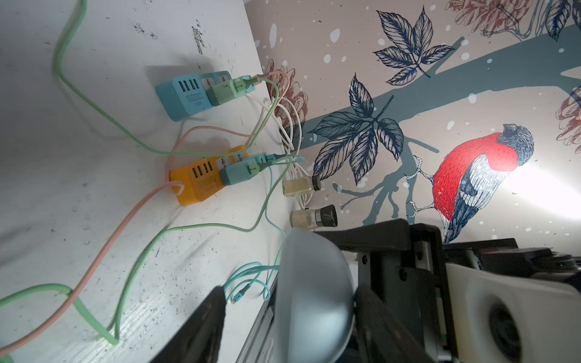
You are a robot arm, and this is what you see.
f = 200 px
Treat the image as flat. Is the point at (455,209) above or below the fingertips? Above.
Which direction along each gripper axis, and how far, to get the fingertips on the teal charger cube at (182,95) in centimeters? 14.5 centimetres to the left / 5.7 centimetres up / 23.2 centimetres forward.
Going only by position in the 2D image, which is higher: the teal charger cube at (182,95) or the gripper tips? The teal charger cube at (182,95).
